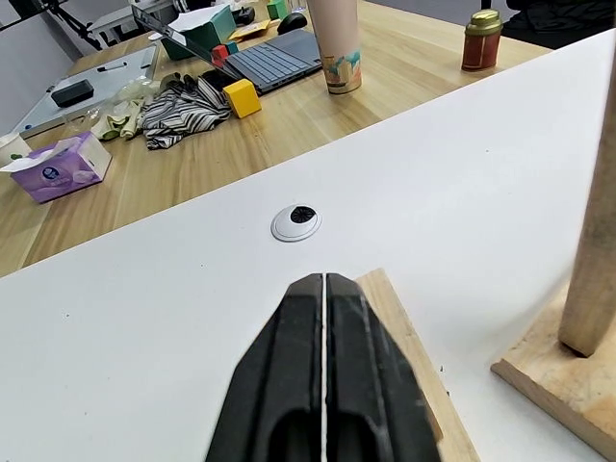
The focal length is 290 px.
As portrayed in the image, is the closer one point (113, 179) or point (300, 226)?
point (300, 226)

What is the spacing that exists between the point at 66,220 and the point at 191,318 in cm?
34.5

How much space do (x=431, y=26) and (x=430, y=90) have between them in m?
0.28

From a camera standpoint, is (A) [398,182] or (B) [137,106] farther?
(B) [137,106]

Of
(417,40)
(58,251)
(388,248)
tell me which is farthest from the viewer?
(417,40)

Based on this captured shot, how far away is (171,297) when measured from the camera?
0.31 metres

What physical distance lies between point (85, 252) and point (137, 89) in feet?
1.71

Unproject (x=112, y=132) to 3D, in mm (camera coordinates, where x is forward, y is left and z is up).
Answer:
(620, 434, 258)

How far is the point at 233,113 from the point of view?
573 millimetres

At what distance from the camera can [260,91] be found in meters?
0.59

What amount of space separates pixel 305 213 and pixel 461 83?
0.35 metres

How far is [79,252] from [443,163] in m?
0.48

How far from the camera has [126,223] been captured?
0.42 m

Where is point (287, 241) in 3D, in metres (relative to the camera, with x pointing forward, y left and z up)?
(0.319, 0.032, 0.014)

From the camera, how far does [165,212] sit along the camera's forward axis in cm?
39.9

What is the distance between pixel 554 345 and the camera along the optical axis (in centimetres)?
16.6

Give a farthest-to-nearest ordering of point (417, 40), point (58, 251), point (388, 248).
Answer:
point (417, 40) > point (58, 251) > point (388, 248)

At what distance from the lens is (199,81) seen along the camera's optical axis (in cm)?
55.9

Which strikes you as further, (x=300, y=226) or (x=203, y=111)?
(x=203, y=111)

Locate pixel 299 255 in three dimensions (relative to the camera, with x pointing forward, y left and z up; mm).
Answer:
(304, 17, -2)

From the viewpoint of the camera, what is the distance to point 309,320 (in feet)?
0.23

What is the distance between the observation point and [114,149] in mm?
590

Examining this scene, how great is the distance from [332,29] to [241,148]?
234 mm
